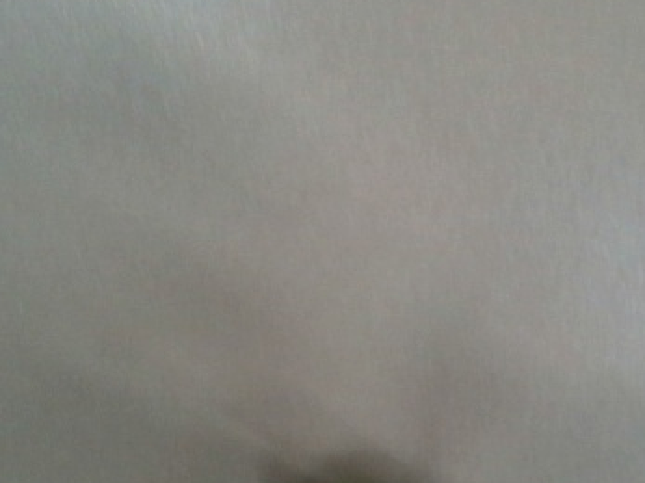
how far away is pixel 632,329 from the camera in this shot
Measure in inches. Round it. 6 inches
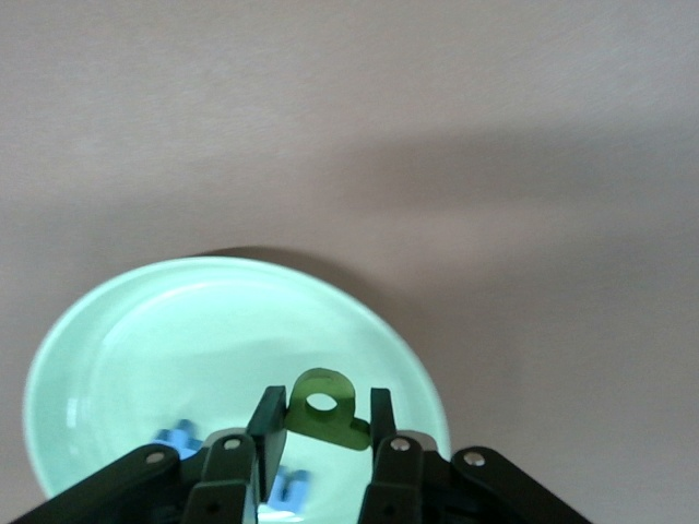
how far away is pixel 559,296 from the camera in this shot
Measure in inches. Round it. 8 inches
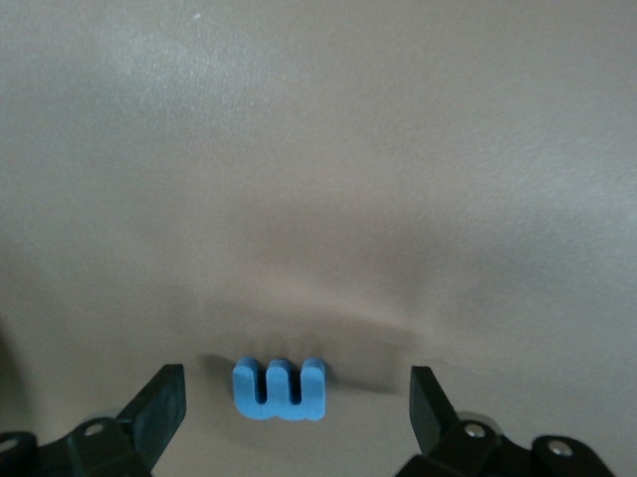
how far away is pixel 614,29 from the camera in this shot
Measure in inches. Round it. 5 inches
